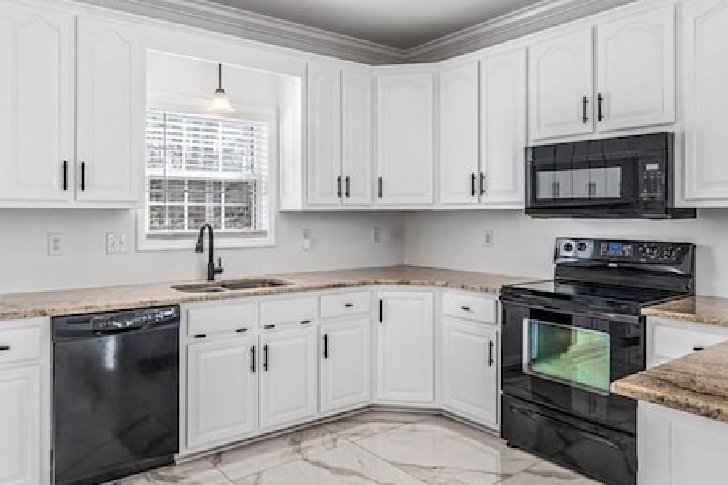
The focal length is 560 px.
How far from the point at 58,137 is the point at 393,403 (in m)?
2.62

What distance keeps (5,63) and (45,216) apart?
85 centimetres

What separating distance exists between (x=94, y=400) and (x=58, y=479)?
37 cm

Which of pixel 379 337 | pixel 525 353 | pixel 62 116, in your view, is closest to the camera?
pixel 62 116

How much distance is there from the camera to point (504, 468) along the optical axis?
310 centimetres

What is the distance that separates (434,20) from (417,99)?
1.87 feet

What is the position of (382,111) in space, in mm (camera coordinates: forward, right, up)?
(4073, 127, 949)

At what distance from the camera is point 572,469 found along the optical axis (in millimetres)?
3064

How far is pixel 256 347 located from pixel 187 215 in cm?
105

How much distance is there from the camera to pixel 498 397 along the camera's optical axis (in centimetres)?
343

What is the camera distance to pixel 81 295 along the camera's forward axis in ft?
9.40

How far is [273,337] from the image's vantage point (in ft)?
10.8

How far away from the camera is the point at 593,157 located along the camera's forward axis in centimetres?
315

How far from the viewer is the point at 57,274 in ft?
9.96

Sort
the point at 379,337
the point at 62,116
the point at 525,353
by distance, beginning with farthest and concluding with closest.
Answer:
the point at 379,337, the point at 525,353, the point at 62,116

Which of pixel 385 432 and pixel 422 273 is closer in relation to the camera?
pixel 385 432

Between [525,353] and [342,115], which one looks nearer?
[525,353]

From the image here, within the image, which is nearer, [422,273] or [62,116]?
[62,116]

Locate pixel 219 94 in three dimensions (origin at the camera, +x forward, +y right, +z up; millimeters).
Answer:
(3471, -919, 943)

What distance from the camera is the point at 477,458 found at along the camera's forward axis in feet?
10.5

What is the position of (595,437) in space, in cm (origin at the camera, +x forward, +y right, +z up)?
(294, 112, -94)

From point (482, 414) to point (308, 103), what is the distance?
2263 millimetres

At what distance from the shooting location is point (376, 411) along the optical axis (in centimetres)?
387
